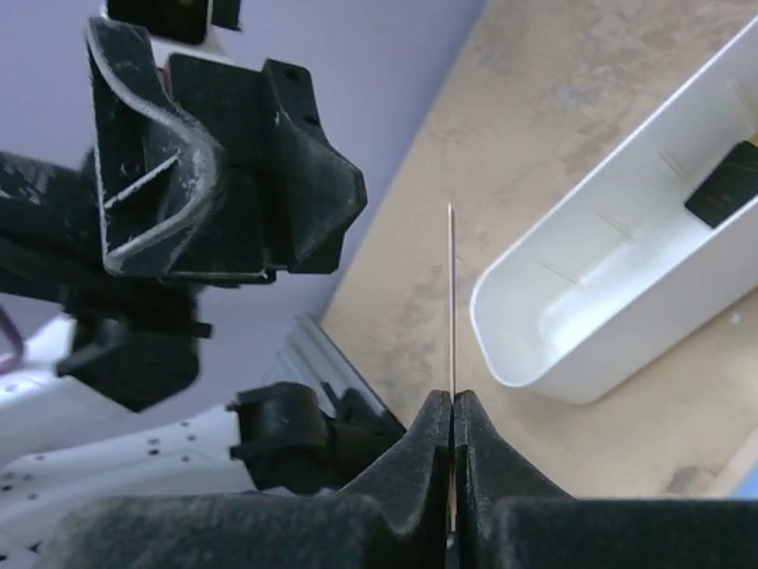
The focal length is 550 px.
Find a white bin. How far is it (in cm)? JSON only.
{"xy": [618, 316], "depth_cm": 32.3}
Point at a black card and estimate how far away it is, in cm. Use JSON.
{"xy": [732, 184], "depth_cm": 36.5}
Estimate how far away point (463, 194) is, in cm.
59.3
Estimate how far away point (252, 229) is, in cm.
23.8
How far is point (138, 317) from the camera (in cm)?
31.6
